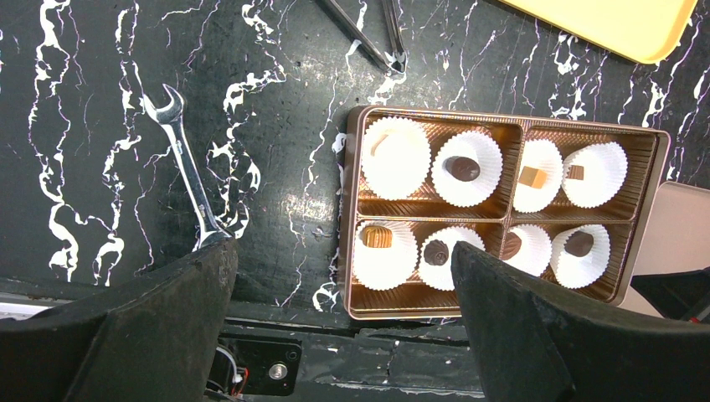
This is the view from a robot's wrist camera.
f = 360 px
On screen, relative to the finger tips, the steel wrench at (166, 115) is higher.
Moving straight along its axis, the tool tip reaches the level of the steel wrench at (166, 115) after 19 cm.
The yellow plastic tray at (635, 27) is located 44 cm from the end effector's fingertips.
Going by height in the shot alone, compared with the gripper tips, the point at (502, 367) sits lower.
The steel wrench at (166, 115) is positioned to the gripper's left.
